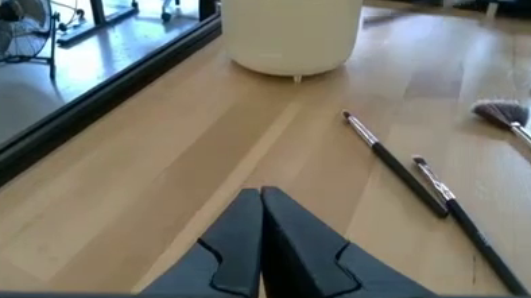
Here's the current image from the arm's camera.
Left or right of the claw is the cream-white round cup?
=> right
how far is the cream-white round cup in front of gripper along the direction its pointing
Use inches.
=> 12.7 inches
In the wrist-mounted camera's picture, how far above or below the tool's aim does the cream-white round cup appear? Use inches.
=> 0.8 inches up
